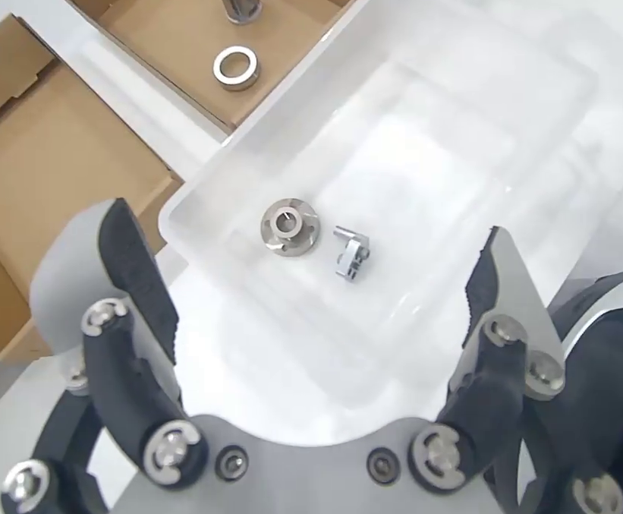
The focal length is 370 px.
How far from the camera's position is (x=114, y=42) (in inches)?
14.72

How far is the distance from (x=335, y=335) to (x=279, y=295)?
61 millimetres

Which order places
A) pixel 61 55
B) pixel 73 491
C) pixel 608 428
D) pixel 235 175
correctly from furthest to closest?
pixel 608 428, pixel 61 55, pixel 235 175, pixel 73 491

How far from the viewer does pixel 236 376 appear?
336 millimetres

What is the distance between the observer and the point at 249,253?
0.350 m

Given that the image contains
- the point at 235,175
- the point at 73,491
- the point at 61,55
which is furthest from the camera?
the point at 61,55

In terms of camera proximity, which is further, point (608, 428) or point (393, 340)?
point (608, 428)

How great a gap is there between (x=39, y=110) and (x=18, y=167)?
74mm

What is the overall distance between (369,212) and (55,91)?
403mm

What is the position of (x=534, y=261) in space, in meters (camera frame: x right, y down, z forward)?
(0.194, 0.004, 0.323)

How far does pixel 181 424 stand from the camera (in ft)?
0.221

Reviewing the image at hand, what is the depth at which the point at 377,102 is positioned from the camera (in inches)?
14.24

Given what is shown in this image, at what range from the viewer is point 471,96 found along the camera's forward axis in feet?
1.155

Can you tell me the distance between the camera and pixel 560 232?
1.063ft

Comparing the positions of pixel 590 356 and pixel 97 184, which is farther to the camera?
pixel 590 356

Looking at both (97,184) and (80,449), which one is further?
(97,184)

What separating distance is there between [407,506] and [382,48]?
40.3 cm

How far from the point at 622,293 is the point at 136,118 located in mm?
743

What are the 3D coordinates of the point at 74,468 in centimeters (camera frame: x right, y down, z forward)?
(-5.2, 4.6, 7.9)

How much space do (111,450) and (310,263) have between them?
253 mm

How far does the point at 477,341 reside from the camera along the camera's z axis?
8.9 centimetres

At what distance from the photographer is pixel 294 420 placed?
1.071 feet

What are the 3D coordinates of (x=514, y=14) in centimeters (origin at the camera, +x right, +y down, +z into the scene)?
(21.7, -25.6, 35.7)
